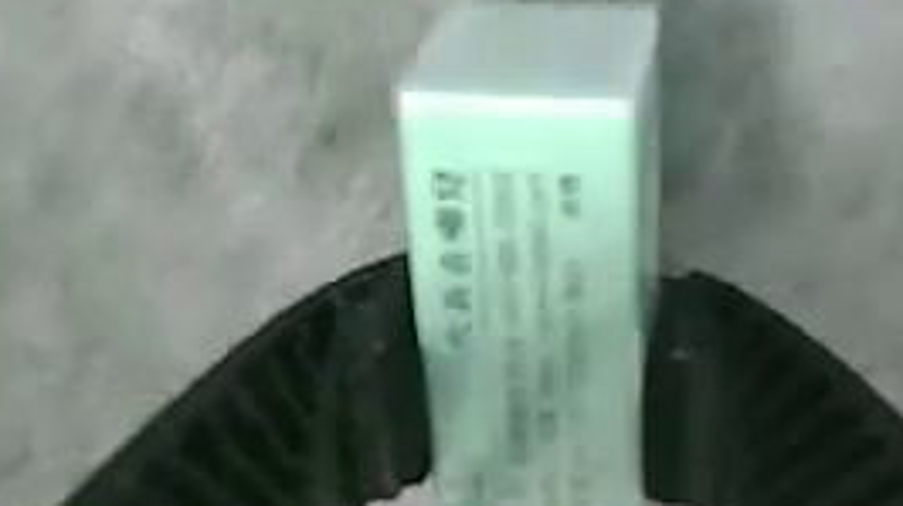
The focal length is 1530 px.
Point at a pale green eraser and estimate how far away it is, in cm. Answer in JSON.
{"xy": [531, 422], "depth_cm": 11.2}
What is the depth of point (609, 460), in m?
0.11
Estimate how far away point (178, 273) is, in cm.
12.5
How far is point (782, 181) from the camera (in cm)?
12.0
